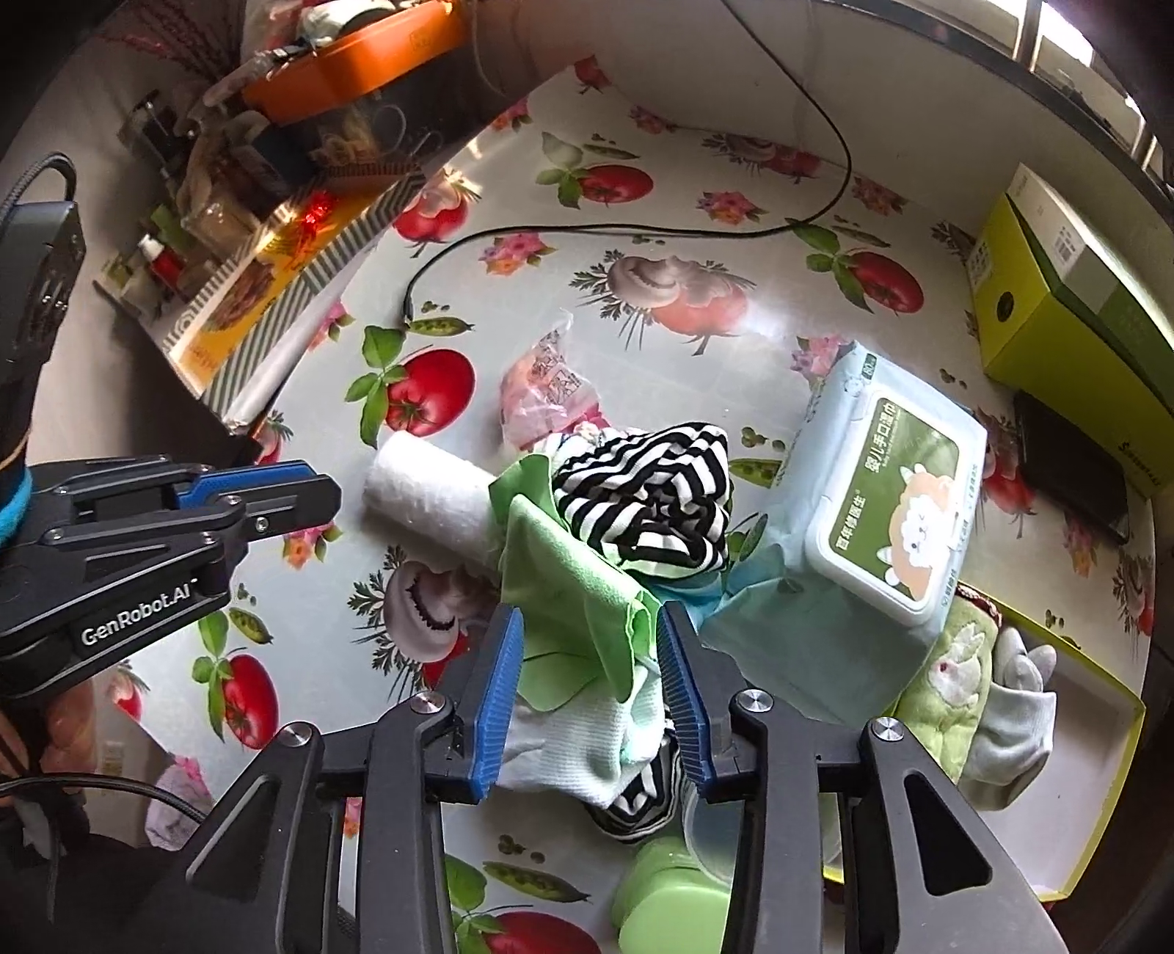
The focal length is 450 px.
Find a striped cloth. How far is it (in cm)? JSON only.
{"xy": [646, 501], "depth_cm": 16.9}
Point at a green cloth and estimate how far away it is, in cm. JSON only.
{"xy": [943, 704], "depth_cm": 13.5}
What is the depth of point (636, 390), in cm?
25.6
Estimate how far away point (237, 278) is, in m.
0.408
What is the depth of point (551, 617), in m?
0.178
